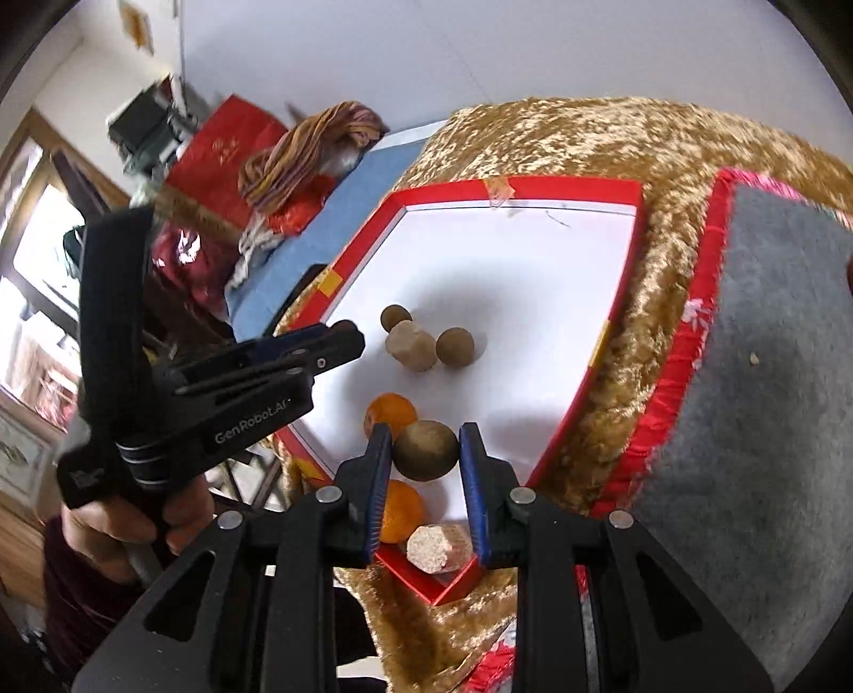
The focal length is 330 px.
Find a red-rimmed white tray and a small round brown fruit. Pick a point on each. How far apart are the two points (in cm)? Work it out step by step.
Red-rimmed white tray: at (534, 273), depth ≈ 20.4 cm
Small round brown fruit: at (427, 446), depth ≈ 11.7 cm
Offset in the image plane ≈ 11.2 cm
Depth offset = 20.4 - 11.7 = 8.7 cm
Total distance = √(offset in the image plane² + depth offset²) = √(11.2² + 8.7²) = 14.2 cm
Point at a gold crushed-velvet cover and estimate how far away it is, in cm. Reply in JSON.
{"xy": [614, 143], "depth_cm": 20.7}
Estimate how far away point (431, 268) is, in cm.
26.6
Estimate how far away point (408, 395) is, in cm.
21.2
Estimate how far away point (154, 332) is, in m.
0.734
